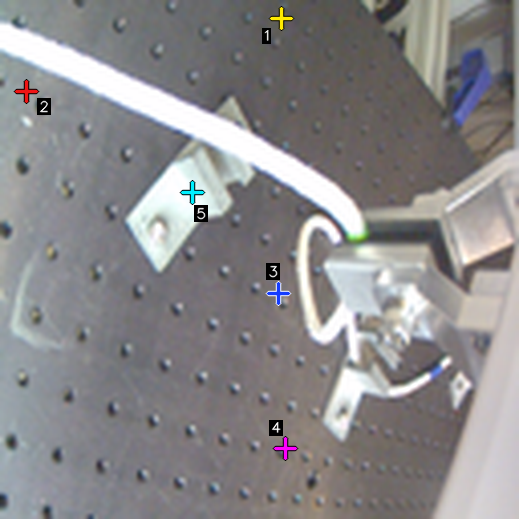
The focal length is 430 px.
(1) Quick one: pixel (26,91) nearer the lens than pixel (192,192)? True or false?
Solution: true
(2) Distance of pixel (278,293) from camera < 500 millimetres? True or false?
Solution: true
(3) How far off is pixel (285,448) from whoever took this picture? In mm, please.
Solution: 278
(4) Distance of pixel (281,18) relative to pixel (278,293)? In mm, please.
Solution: 142
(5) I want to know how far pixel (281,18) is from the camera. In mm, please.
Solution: 277
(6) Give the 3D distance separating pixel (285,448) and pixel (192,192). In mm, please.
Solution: 144
